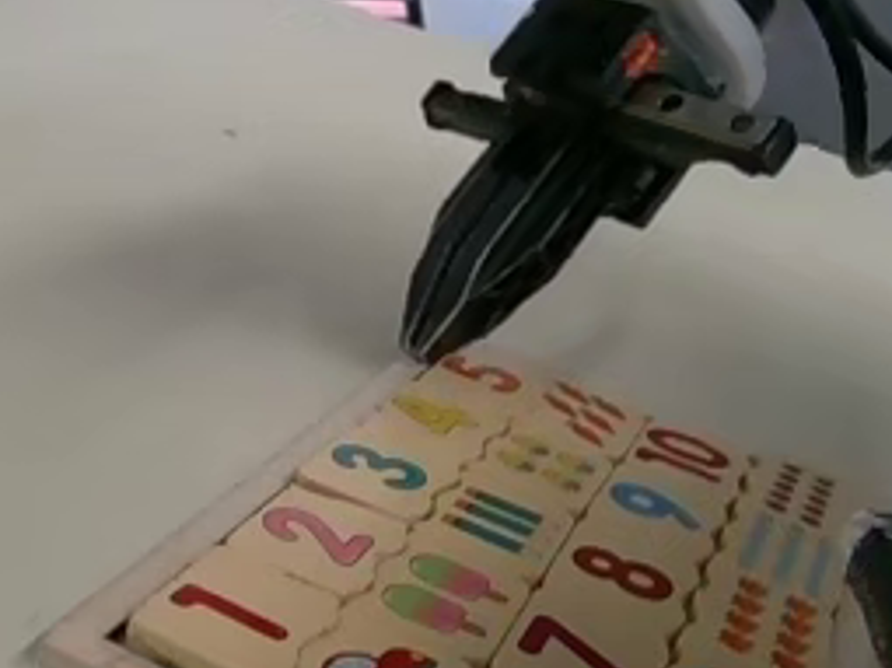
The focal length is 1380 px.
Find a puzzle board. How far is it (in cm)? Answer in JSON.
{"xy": [512, 617], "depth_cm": 26.0}
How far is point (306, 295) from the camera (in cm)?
39.7
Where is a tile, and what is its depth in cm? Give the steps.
Position in the image: (232, 620)
Edge pixels: (163, 587), (294, 653)
Size in pixels = √((294 - 163)² + (653 - 587)²) = 147 px
True size ≈ 2.6 cm
Distance = focal length · true size / size in pixels = 1380 · 2.6 / 147 = 24.4 cm
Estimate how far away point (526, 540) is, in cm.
28.9
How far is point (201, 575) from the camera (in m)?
0.253
